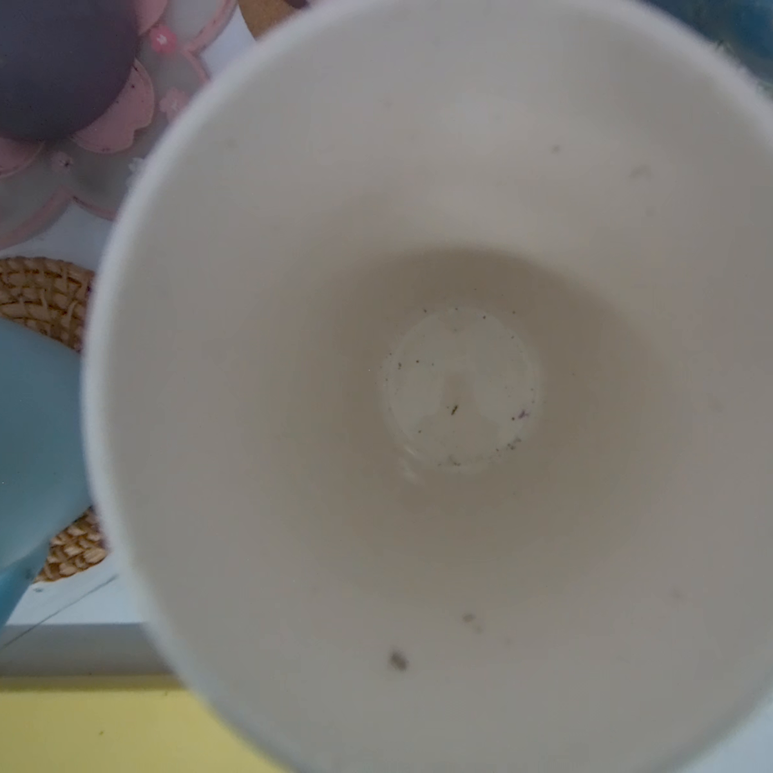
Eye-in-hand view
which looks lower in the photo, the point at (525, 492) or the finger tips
the finger tips
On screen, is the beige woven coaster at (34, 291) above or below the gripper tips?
above
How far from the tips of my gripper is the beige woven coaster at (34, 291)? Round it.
17 cm
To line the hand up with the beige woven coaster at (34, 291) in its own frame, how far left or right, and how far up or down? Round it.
left by 15 cm; up by 4 cm
